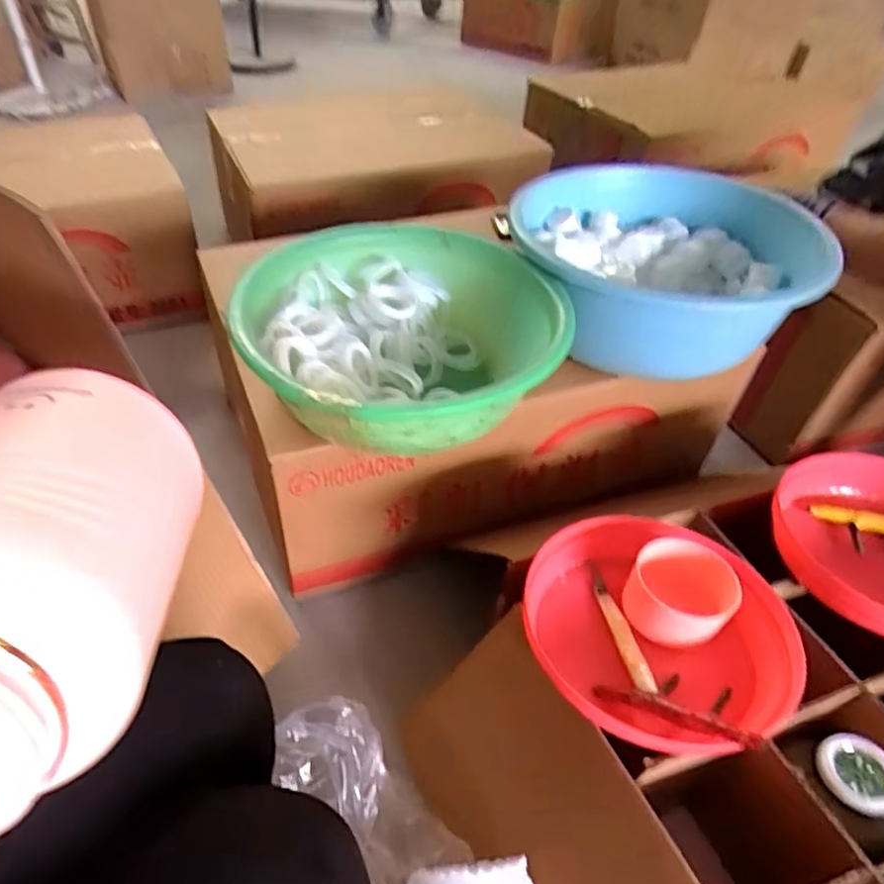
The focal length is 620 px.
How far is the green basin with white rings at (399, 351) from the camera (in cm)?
70.0
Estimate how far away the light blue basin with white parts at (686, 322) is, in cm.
78.2
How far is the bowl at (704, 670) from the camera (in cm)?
57.2
